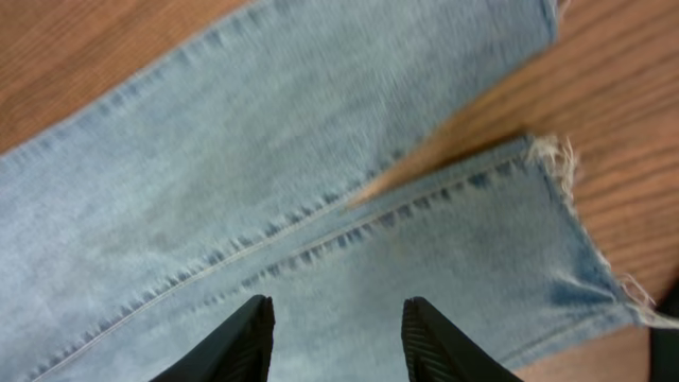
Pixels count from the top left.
Is the denim at (175, 213) found on the right side of the jaws from the camera's view? Return a boolean.
false

